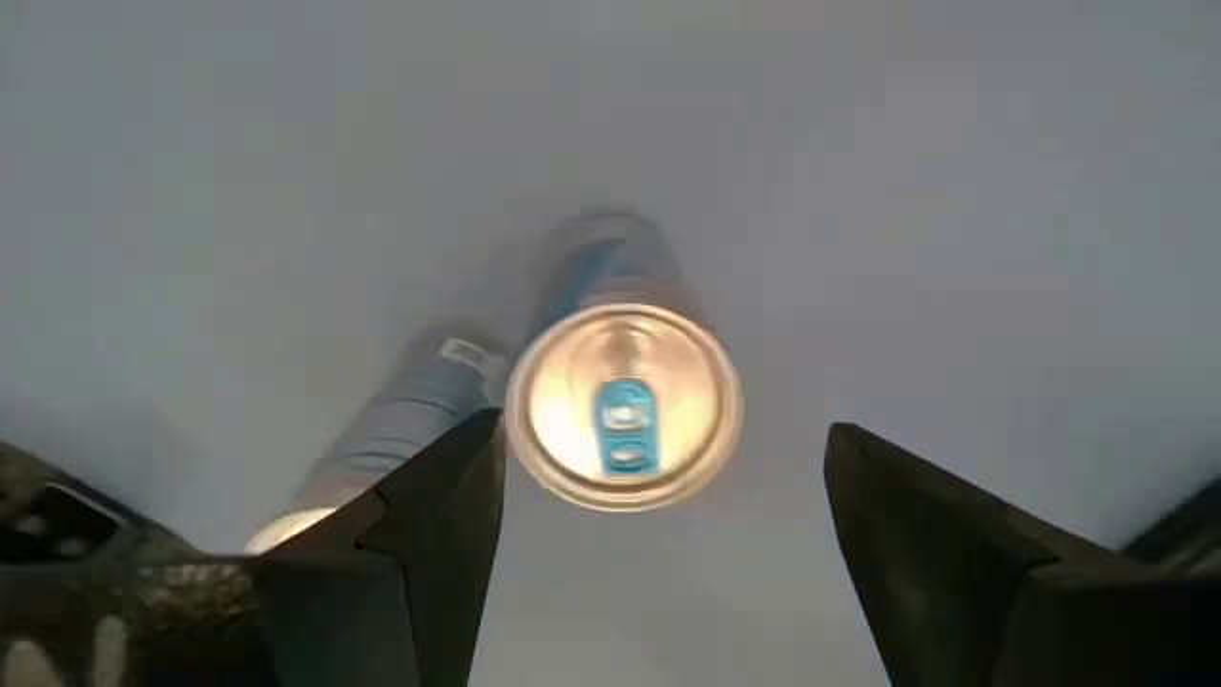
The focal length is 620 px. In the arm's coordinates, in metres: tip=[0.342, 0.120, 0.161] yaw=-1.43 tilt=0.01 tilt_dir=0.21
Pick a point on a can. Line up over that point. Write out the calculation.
Can: at (624, 388)
Spot straight below the gripper: (658, 365)
Gap right in the picture ≈ -0.008 m
Gap up in the picture ≈ -0.005 m
Picture right, in the arm's axes = (cos(yaw), sin(yaw)) = (cos(-1.43), sin(-1.43)) = (0.140, -0.990)
Picture up, in the arm's axes = (-sin(yaw), cos(yaw)) = (0.990, 0.140)
Move = gap right × picture right + gap up × picture up = -0.008 × (0.140, -0.990) + (-0.005) × (0.990, 0.140) = (-0.006, 0.007) m
Goal = tip + move = (0.342, 0.120) + (-0.006, 0.007) = (0.336, 0.127) m
Length of the move = √((-0.006)² + 0.007²) = 0.009 m
Lined up already (within 0.02 m)? 0.009 < 0.02, so yes
